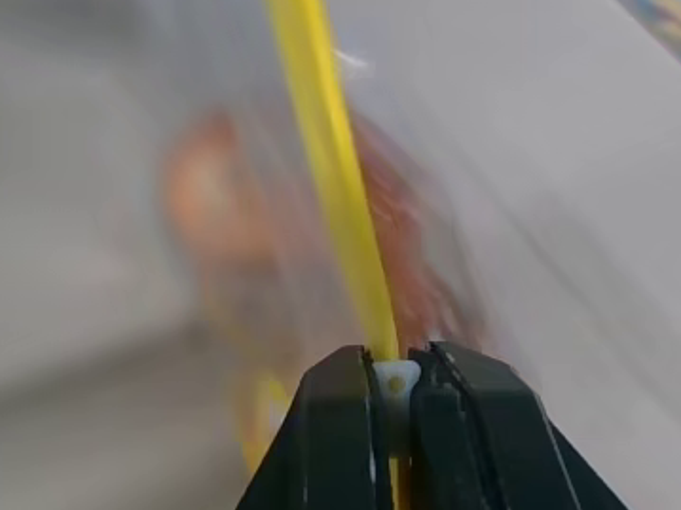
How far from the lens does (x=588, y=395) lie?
0.735 feet

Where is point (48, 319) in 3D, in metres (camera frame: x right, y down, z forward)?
(-0.069, 0.015, 0.174)

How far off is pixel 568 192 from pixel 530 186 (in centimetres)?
1.7

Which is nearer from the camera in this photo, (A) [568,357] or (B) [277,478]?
(B) [277,478]

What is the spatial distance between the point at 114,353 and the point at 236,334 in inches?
1.16

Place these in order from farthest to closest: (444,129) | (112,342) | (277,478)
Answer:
(444,129)
(112,342)
(277,478)

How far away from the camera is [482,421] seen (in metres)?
0.071

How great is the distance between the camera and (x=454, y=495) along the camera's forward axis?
66 mm

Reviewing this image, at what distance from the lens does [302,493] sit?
0.065 metres

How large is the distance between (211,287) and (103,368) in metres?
0.034

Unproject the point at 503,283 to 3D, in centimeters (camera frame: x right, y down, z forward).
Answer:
(5.2, 0.9, 23.7)

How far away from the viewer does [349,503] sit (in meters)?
0.063

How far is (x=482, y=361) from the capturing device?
0.280 feet

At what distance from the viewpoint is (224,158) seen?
221mm

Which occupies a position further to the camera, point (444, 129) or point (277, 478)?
point (444, 129)

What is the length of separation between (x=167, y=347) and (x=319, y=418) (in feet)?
0.378

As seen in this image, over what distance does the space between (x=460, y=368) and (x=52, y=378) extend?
116 millimetres

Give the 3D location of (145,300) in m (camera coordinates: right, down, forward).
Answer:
(-0.049, 0.012, 0.187)

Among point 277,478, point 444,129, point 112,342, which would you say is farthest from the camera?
point 444,129

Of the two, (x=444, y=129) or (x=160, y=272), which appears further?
(x=444, y=129)

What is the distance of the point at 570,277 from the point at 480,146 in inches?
2.25

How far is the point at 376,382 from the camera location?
0.085 metres

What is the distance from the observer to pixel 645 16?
0.381m
